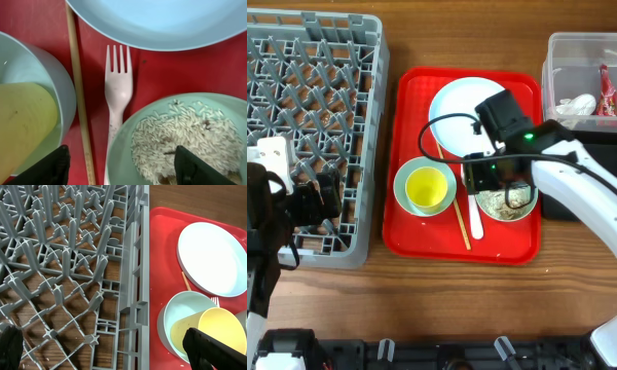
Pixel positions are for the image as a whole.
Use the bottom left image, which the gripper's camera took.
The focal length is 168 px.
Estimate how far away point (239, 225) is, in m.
0.461
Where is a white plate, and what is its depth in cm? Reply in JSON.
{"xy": [214, 259], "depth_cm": 38.6}
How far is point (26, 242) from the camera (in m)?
0.209
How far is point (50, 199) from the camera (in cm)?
27.6
